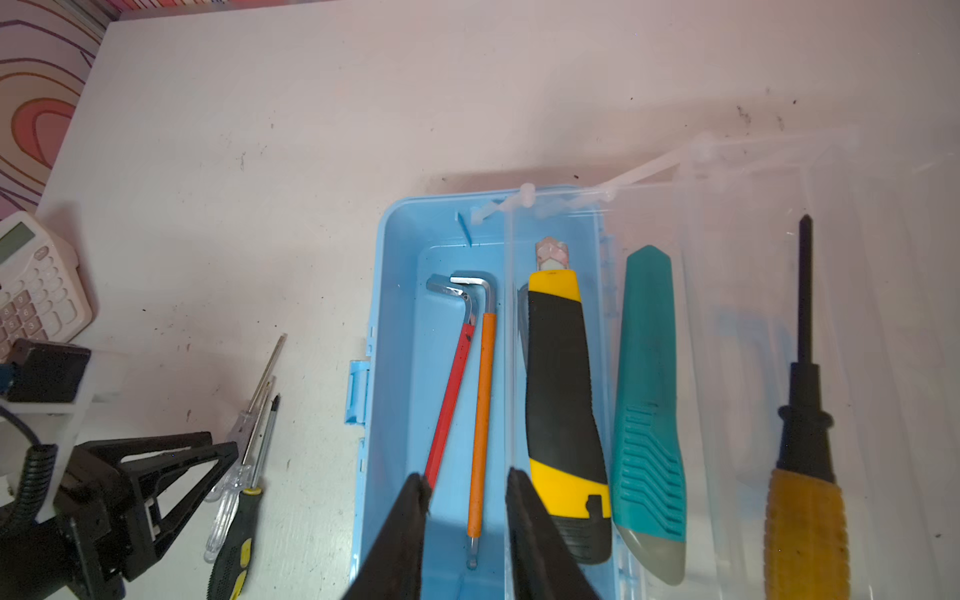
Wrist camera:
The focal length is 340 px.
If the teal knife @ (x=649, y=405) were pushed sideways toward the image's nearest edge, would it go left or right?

right

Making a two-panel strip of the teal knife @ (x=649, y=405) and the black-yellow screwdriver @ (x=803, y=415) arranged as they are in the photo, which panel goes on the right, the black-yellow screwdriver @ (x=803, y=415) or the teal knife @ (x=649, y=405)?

the black-yellow screwdriver

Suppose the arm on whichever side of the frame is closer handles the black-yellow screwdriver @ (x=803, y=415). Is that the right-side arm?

yes

